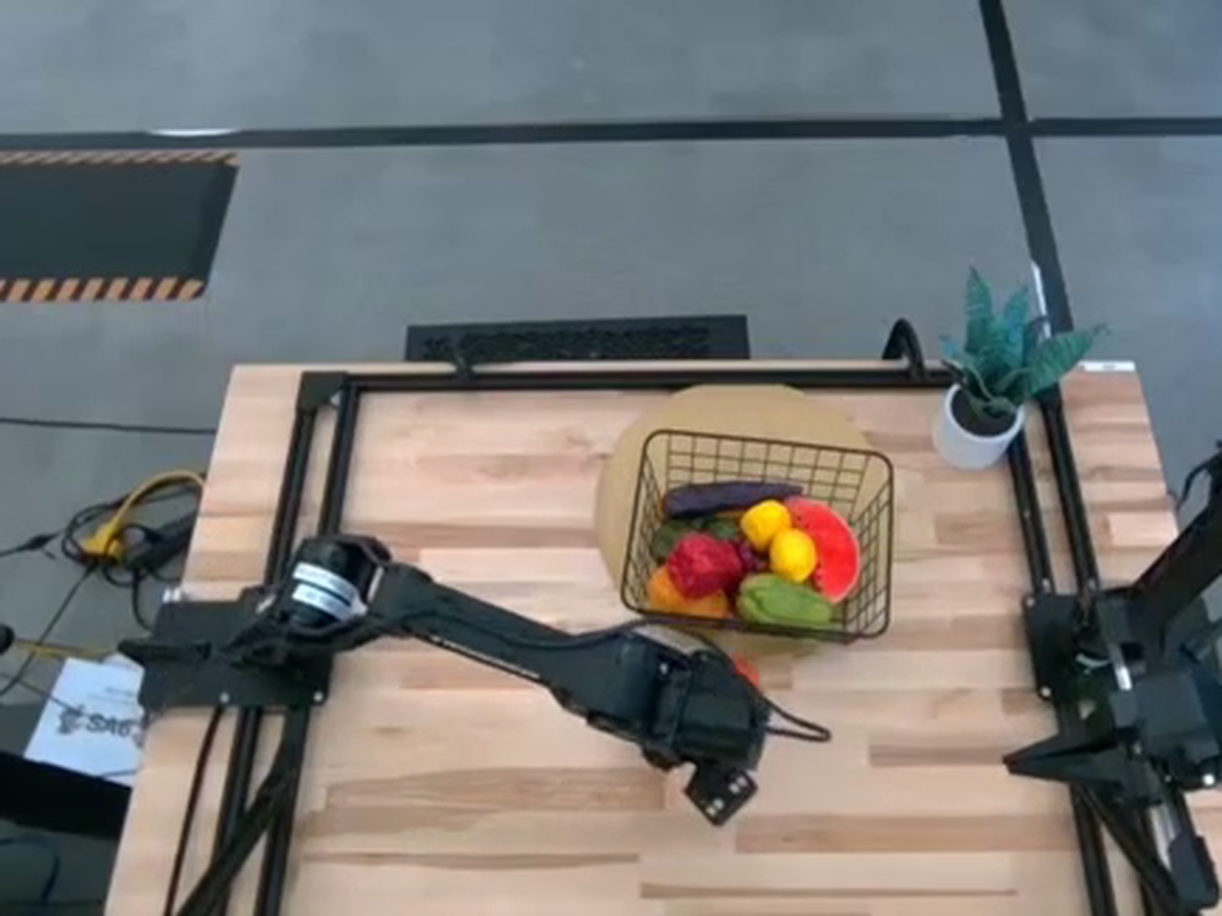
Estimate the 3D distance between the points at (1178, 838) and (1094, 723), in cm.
7.8
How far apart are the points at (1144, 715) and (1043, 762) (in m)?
0.066
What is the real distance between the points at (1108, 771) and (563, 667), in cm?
38.2
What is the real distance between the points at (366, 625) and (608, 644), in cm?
18.3
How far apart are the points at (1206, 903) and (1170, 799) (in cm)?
5.7
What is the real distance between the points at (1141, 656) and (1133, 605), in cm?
3.3
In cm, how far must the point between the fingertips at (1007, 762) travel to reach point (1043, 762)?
2.4
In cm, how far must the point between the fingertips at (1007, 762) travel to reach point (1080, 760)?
4.5
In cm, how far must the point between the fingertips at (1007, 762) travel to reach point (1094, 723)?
6.0
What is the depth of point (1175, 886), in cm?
47.7
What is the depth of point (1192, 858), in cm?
48.0
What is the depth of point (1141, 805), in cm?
52.7
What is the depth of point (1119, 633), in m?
0.551
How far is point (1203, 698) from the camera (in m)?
0.466
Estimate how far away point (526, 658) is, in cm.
68.8
